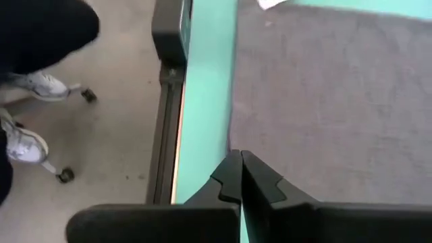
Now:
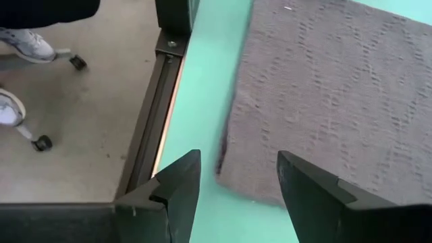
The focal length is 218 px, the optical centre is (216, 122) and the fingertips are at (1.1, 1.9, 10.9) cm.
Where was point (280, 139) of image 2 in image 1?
[277, 140]
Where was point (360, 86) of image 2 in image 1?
[343, 81]
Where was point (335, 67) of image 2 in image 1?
[318, 68]
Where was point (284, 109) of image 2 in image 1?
[277, 112]
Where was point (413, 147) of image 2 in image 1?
[400, 129]
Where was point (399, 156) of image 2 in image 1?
[387, 140]
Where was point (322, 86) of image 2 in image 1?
[308, 87]
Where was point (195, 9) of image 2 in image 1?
[187, 42]
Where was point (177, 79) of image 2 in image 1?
[181, 104]
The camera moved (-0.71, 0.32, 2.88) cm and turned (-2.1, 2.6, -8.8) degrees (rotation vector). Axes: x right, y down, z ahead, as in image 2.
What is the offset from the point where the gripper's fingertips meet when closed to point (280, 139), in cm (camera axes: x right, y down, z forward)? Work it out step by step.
In image 1: (277, 140)
Lens distortion: small
Corrected for the turn = (277, 140) rotated by (2.1, -2.6, 8.8) degrees = (264, 140)
Disparity in x = 264 - 280 = -16 px
Pixels from centre = 264 - 216 = 48 px
Depth = (focal length · move right - pixels from centre · move ahead) / disparity = (218 · (-0.71) - 48 · 2.88) / (-16) = (-154.78 - 138.24) / (-16) = -293.02 / (-16) = 18.3 cm
Right of the camera = (x - centre x) · depth / focal length = (280 - 216) · 18.3 / 218 = 5.4 cm
Down from the camera = (y - centre y) · depth / focal length = (139 - 122) · 18.3 / 218 = 1.4 cm
Offset = (right, down, depth) - fingertips = (5.4, 1.4, 18.3) - (1.1, 1.9, 10.9) = (4.3, -0.5, 7.4) cm
Between the fingers? no
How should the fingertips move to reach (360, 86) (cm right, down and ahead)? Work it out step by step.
In image 1: (343, 81)
Lens distortion: small
Corrected for the turn = (343, 81) rotated by (2.1, -2.6, 8.8) degrees = (336, 93)
Disparity in x = 336 - 360 = -24 px
Pixels from centre = 336 - 216 = 120 px
Depth = (focal length · move right - pixels from centre · move ahead) / disparity = (218 · (-0.71) - 120 · 2.88) / (-24) = (-154.78 - 345.6) / (-24) = -500.38 / (-24) = 20.8 cm
Right of the camera ≈ 13.9 cm
Down from the camera ≈ -3.5 cm
Offset = (right, down, depth) - fingertips = (13.9, -3.5, 20.8) - (1.1, 1.9, 10.9) = (12.8, -5.4, 9.9) cm
Between the fingers? no
